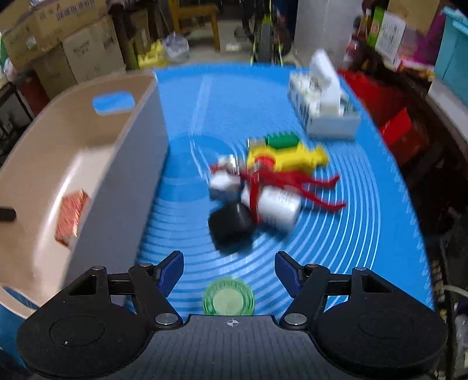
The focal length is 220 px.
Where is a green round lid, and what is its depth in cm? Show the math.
Position in the image: (229, 298)
Edges: (202, 296), (254, 296)
Size in pixels = 254 - 202 = 52 px
Actual size: about 4.8 cm
Depth = focal length * actual size / size in pixels = 220 * 4.8 / 52 = 20.3 cm
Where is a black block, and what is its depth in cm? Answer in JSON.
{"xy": [230, 226], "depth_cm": 22.0}
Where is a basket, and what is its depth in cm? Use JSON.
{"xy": [87, 140], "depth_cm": 31.4}
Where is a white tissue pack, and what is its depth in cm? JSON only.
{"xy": [321, 102], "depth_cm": 27.6}
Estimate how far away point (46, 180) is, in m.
0.250
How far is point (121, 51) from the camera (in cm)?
87.9
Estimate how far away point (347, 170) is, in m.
0.291
